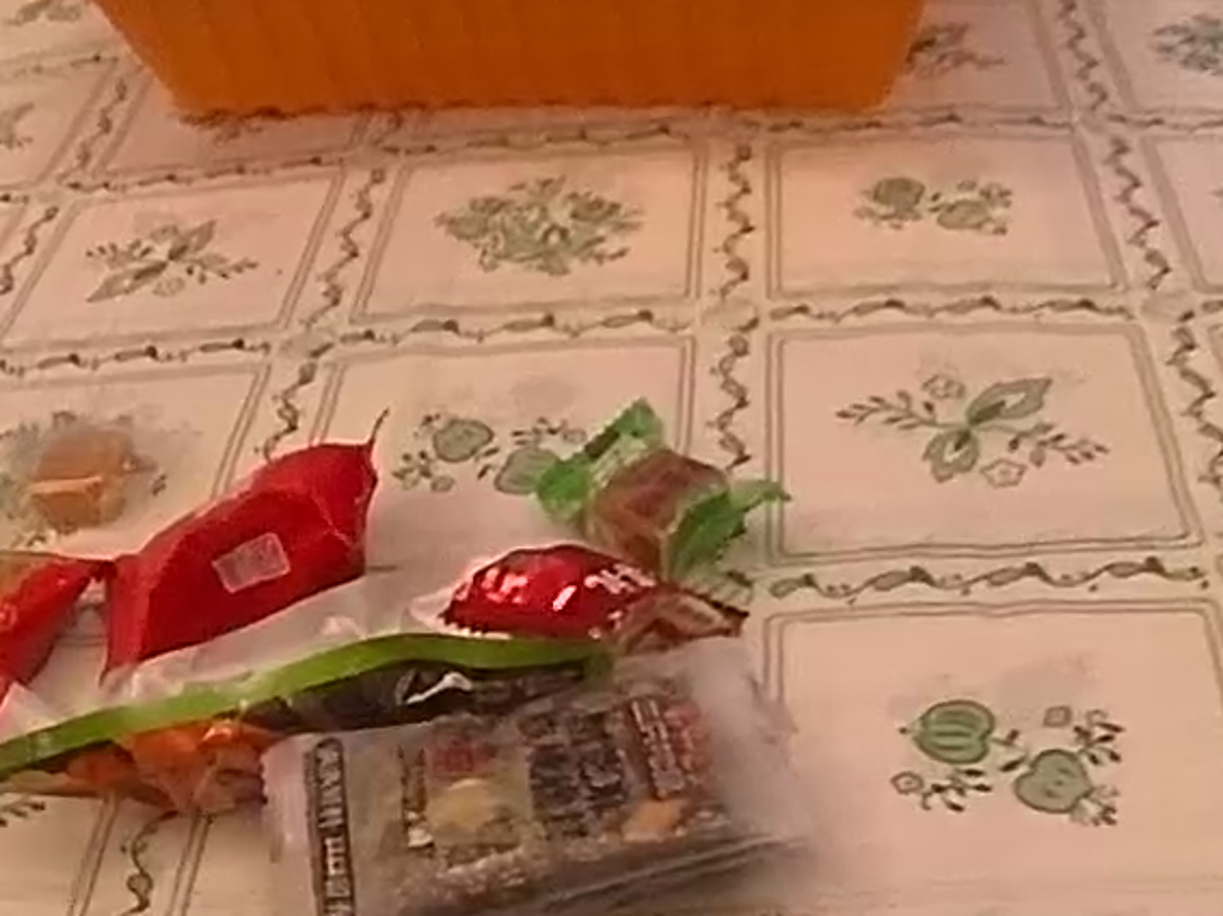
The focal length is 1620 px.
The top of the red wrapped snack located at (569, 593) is 1.1 inches above the table.
